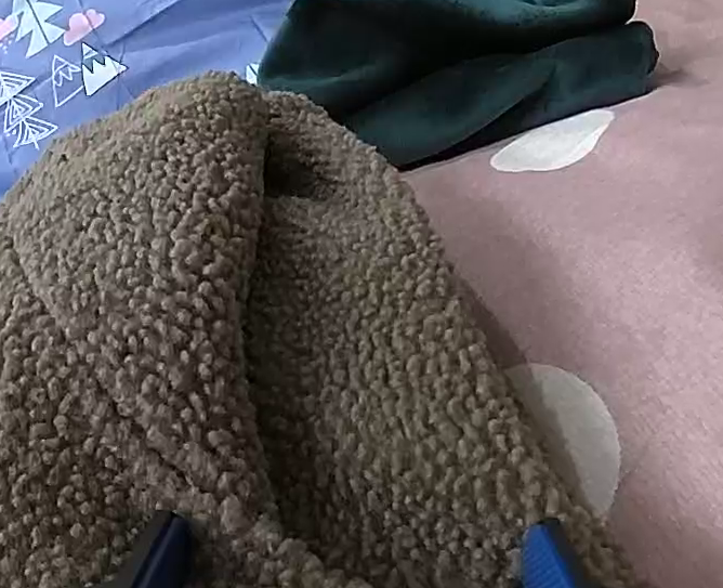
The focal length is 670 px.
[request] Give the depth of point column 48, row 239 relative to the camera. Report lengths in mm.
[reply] The depth is 149 mm.
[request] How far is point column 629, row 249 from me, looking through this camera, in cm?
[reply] Point column 629, row 249 sits about 21.3 cm away.
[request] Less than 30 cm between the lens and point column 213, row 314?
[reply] yes
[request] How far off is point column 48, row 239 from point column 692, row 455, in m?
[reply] roughly 0.165 m
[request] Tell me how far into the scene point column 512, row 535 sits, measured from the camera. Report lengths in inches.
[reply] It's roughly 4.5 in from the lens.
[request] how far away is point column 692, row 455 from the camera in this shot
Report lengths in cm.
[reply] About 14.3 cm.
